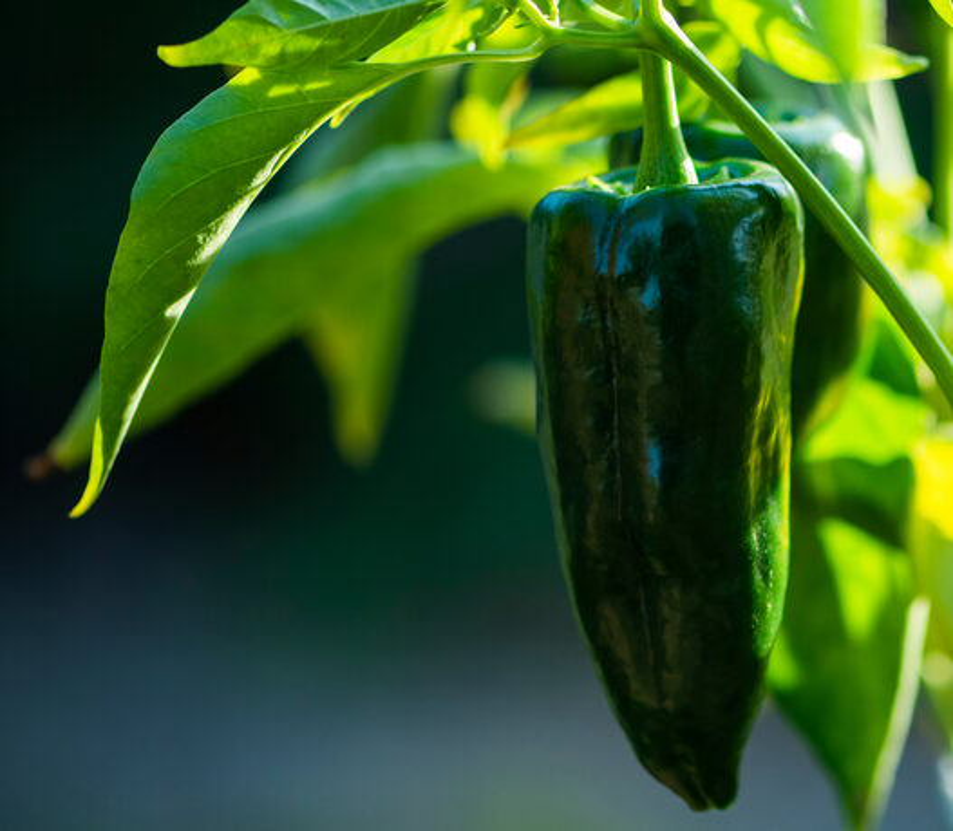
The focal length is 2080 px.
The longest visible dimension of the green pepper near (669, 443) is 102 mm.
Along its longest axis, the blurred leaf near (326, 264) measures 139 mm.
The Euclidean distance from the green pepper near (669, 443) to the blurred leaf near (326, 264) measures 153 mm.
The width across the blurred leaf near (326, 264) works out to 54 mm.
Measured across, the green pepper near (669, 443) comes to 40 mm.
